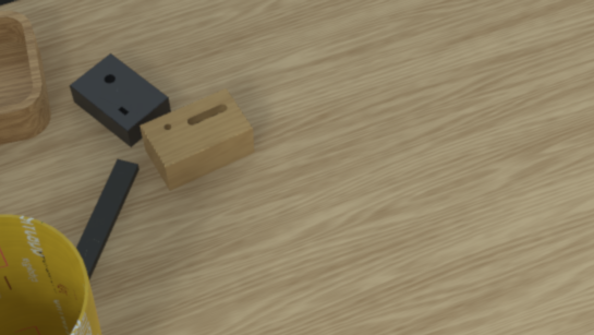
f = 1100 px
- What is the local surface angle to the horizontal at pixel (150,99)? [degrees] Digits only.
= 0
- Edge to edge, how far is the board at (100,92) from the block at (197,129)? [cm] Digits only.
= 0.9
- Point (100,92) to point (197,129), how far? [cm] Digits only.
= 8.2
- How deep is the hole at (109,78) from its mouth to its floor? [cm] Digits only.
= 0.8
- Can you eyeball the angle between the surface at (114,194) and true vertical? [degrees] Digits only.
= 90
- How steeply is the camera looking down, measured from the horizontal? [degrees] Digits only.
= 55
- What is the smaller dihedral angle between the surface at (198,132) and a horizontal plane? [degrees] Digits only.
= 0
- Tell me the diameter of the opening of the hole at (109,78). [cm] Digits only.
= 0.8
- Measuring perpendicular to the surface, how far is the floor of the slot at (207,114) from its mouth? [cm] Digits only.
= 0.9
